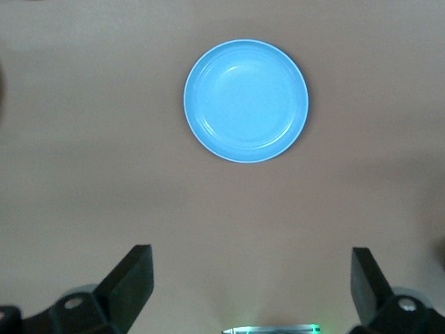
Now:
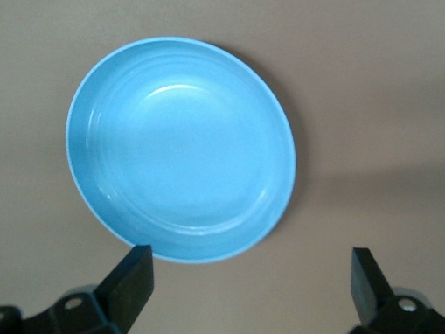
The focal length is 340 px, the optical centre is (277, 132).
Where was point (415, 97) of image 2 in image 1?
[366, 79]
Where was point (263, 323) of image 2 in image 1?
[278, 205]
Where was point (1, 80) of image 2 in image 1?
[141, 56]
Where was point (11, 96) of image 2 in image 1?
[145, 65]
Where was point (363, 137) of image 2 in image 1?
[340, 98]
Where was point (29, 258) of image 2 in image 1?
[137, 165]
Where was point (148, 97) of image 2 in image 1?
[229, 70]
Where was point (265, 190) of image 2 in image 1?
[288, 124]
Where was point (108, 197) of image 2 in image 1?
[198, 125]
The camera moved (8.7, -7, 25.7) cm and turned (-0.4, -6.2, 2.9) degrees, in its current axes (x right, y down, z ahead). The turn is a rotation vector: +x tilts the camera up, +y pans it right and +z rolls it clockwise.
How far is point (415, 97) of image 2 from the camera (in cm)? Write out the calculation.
Same point in image 1: (366, 79)
Lens distortion: small
Corrected for the turn = (366, 79) rotated by (0.4, 6.2, -2.9) degrees = (404, 69)
Shift in y = 69 - 97 = -28 px
Pixels from centre = 69 - 132 = -63 px
Depth = (focal length · move down - pixels from centre · move ahead) / shift = (340 · (-7) - (-63) · 25.7) / (-28) = (-2380 - (-1619.1)) / (-28) = -760.9 / (-28) = 27.2 cm
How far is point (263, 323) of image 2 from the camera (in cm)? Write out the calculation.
Same point in image 1: (278, 205)
Lens distortion: small
Corrected for the turn = (278, 205) rotated by (0.4, 6.2, -2.9) degrees = (319, 202)
Shift in y = 202 - 323 = -121 px
Pixels from centre = 202 - 132 = 70 px
Depth = (focal length · move down - pixels from centre · move ahead) / shift = (340 · (-7) - 70 · 25.7) / (-121) = (-2380 - 1799) / (-121) = -4179 / (-121) = 34.5 cm
